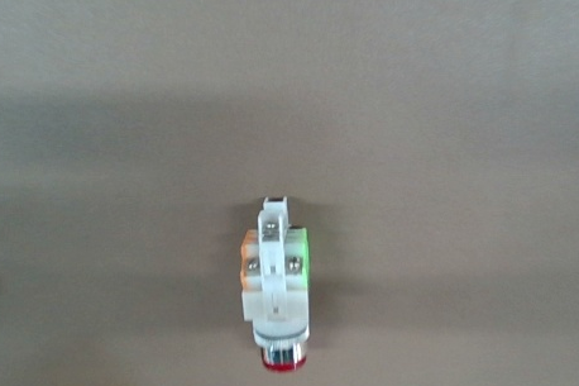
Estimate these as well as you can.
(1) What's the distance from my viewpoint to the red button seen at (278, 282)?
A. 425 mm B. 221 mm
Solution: B
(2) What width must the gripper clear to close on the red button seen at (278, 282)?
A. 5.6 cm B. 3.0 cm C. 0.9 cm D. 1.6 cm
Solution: B
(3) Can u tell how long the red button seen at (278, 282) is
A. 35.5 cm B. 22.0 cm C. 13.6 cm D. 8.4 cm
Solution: D
